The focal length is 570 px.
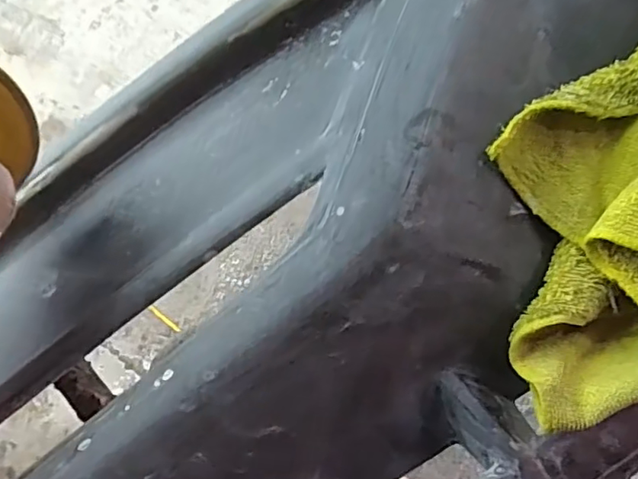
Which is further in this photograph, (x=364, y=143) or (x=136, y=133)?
(x=136, y=133)

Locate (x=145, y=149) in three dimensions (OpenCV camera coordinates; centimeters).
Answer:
(-9.1, -4.6, 32.7)

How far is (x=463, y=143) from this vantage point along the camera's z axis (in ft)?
0.84

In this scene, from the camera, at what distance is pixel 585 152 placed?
28.2 cm

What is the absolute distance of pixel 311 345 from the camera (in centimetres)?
24.5

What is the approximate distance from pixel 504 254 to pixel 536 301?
0.03 metres

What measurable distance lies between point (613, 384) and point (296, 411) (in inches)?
5.76

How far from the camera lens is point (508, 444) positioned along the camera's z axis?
25.5 cm

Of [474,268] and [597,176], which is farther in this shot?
[597,176]

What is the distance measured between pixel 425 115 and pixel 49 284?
213mm

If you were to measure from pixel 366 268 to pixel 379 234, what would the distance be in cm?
1.5

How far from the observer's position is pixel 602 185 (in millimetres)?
280

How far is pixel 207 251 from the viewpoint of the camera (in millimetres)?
281

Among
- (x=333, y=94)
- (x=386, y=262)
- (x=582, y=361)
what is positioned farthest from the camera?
(x=333, y=94)

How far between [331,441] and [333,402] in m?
0.03

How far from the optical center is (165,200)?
12.25 inches

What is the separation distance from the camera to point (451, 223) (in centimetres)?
24.8

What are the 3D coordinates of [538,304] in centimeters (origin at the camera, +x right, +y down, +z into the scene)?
(10.1, 3.0, 25.3)

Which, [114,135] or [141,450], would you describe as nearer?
[141,450]

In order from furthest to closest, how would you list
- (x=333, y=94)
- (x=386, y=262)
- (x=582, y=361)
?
(x=333, y=94) → (x=582, y=361) → (x=386, y=262)

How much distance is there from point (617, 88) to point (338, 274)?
0.550 ft

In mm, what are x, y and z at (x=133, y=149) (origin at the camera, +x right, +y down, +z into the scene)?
(-98, -46, 329)

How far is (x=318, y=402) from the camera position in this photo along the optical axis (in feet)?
0.83
